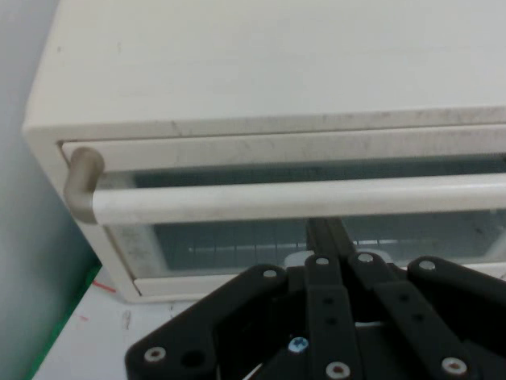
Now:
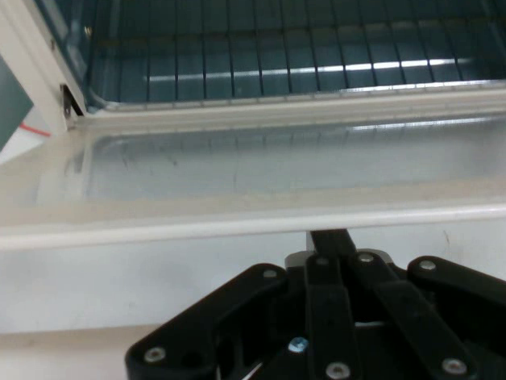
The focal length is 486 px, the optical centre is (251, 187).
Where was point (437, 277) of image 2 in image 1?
on the gripper
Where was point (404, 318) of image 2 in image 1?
on the gripper
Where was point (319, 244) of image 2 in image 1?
on the gripper
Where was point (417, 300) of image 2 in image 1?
on the gripper
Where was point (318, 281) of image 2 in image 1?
on the gripper
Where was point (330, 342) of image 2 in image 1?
on the gripper
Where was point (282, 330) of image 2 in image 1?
moved
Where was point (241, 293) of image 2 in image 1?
on the gripper
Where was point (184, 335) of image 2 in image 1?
on the gripper
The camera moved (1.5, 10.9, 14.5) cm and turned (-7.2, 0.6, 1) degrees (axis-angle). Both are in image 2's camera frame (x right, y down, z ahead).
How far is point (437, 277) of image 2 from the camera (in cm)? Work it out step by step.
Match in image 1: it moves with the camera, so can't triangulate
Estimated depth: about 13.9 cm
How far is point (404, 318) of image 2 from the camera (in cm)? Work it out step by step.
Match in image 1: it moves with the camera, so can't triangulate
Estimated depth: about 11.0 cm
